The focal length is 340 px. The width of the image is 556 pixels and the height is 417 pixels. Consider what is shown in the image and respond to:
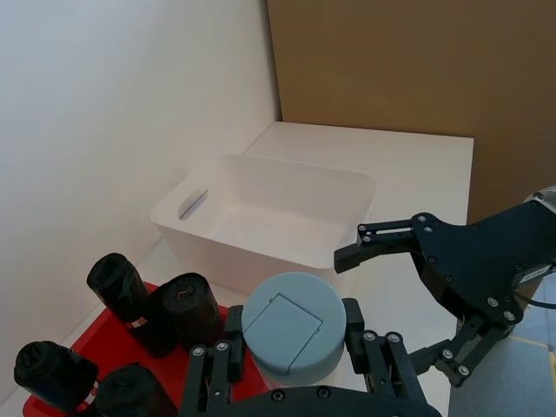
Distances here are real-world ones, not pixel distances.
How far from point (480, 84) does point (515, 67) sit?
61 millimetres

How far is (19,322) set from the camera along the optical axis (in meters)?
0.426

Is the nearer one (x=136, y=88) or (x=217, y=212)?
(x=136, y=88)

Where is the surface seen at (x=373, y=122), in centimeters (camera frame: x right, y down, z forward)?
(22.6, -19.7, 82.9)

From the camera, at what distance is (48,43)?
0.403m

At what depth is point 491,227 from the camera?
22.4 cm

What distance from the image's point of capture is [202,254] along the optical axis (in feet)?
1.552

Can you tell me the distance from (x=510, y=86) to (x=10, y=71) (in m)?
0.800

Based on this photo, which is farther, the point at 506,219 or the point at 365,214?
the point at 365,214

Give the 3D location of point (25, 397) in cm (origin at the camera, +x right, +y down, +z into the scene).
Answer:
(-32.3, 24.5, 43.2)

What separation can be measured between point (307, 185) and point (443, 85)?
39.6 cm

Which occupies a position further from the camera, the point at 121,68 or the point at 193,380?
the point at 121,68

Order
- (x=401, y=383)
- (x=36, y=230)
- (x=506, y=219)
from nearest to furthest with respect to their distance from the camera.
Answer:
(x=401, y=383)
(x=506, y=219)
(x=36, y=230)

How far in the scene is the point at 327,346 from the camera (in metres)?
0.158

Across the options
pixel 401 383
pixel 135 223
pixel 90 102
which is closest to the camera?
pixel 401 383

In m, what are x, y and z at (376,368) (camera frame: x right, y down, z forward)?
(0.041, 0.070, 0.145)

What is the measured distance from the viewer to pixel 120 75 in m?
0.498

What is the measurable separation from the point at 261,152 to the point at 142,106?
0.335 meters

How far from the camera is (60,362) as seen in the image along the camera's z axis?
0.956 ft

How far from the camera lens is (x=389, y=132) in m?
0.815

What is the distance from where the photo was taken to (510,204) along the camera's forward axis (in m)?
0.796

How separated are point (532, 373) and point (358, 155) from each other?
2.733ft

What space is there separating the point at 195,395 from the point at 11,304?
1.322 ft
